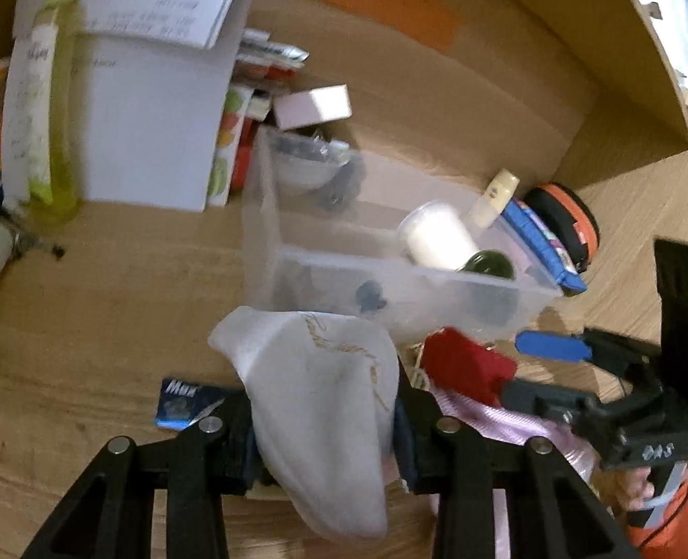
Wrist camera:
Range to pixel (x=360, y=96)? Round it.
13 in
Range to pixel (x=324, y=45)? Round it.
11 in
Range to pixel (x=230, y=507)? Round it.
4 in
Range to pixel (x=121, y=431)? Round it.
4 in
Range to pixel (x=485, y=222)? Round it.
13 in
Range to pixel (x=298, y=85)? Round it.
12 in
